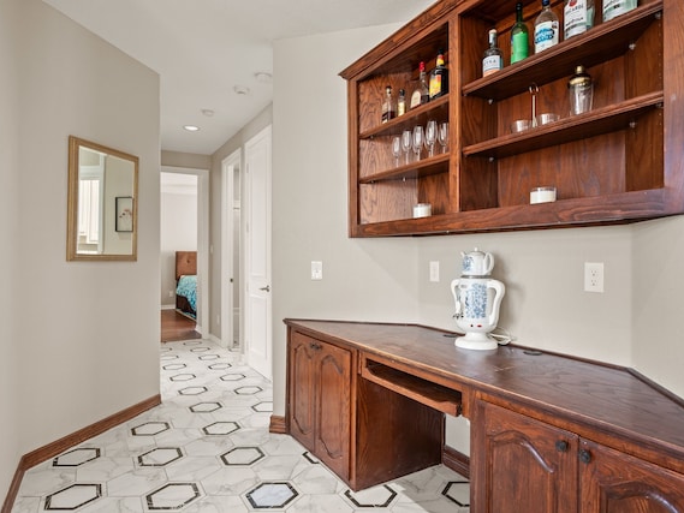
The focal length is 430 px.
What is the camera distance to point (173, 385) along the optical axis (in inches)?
149

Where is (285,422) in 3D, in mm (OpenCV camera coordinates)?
(-358, 1056, 2734)

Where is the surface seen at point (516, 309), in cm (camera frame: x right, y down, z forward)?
(80, 24, 194)

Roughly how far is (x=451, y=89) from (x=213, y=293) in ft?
14.5

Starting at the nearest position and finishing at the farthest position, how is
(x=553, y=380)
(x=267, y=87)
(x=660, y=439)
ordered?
(x=660, y=439)
(x=553, y=380)
(x=267, y=87)

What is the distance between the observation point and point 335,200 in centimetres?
267

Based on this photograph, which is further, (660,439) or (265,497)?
(265,497)

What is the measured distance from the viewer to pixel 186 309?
764 cm

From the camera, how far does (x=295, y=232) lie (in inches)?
110

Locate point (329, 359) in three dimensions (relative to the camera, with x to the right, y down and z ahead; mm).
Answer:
(-61, 537, 2228)

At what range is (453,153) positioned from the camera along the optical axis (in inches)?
72.0

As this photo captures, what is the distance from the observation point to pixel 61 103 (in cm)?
252

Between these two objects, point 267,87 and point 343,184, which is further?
point 267,87

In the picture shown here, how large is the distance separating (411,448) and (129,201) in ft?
8.17

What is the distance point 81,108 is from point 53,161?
419 mm

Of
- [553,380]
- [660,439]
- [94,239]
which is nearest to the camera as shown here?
[660,439]

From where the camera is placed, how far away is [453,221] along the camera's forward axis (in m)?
1.83

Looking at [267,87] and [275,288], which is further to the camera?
[267,87]

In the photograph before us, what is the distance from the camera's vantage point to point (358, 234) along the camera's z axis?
2499 millimetres

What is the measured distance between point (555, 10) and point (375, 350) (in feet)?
5.22

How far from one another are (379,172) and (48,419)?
2324mm

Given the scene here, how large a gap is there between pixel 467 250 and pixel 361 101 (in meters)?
1.07

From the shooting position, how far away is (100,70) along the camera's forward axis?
279cm
